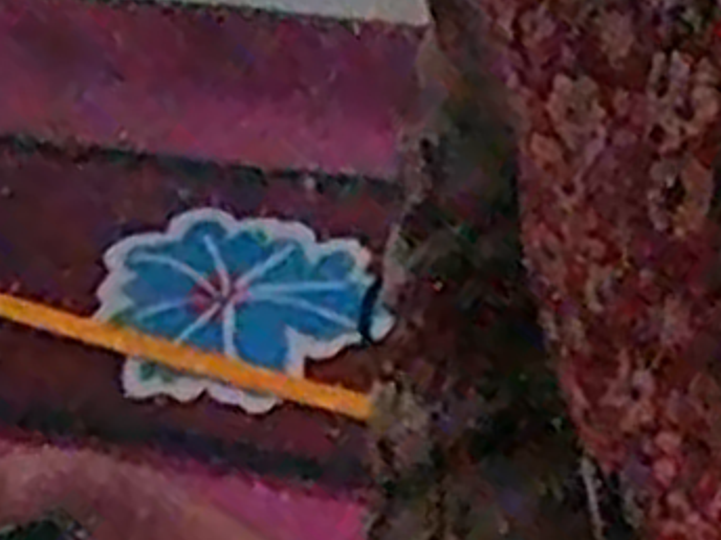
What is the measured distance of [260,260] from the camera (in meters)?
0.807

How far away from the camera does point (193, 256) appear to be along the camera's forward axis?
2.645ft

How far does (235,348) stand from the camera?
0.816m

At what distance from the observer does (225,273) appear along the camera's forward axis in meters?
0.819

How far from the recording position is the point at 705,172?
0.859 feet

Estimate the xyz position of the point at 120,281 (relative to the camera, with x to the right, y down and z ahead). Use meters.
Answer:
(-0.115, 0.006, 0.798)

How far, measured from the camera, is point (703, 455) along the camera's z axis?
0.293 meters

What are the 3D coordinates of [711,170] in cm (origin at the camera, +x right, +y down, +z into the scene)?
(5.6, -1.6, 26.1)

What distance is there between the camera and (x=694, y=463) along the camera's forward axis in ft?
0.973

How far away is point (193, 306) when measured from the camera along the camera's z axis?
2.648 feet

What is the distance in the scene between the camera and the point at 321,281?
81.1 cm
